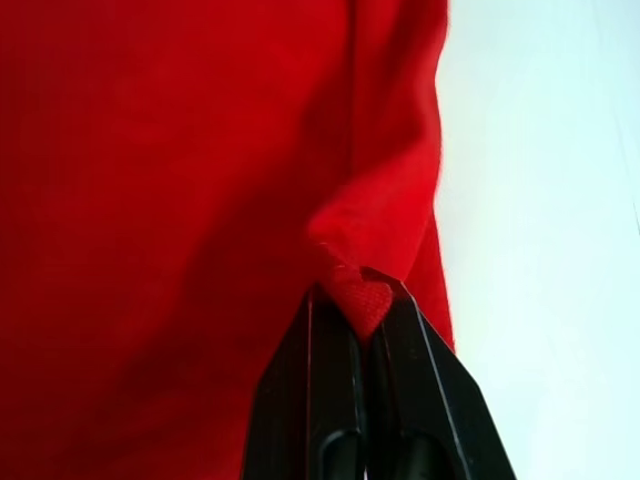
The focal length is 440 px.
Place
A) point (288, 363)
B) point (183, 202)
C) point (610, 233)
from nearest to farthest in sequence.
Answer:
1. point (288, 363)
2. point (183, 202)
3. point (610, 233)

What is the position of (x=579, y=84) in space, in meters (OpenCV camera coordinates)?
(0.139, -0.083, 0.227)

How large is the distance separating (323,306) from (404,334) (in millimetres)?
14

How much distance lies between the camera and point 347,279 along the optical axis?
72mm

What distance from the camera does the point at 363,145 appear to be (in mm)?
135

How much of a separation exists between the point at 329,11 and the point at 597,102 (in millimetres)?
176

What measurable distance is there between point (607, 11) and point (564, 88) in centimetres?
10.9

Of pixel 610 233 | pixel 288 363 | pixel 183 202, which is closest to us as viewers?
pixel 288 363

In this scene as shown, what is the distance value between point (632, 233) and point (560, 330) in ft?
0.367

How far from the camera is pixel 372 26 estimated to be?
0.151m

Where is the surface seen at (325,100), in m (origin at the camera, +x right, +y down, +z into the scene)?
(0.002, -0.047, 0.144)

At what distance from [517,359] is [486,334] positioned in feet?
0.074

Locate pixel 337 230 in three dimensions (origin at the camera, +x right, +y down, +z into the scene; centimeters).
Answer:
(0.4, -0.2, 9.3)

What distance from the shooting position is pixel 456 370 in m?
0.063

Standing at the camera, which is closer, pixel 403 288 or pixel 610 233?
pixel 403 288

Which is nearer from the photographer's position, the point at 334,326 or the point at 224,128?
the point at 334,326

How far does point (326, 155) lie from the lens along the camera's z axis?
5.35 inches

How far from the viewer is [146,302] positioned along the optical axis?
9.9 centimetres

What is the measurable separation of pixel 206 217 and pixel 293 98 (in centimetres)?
5.2

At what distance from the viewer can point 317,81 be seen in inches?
5.74

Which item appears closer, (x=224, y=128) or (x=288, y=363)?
(x=288, y=363)

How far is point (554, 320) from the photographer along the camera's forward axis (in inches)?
6.85

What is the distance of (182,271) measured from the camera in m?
0.106
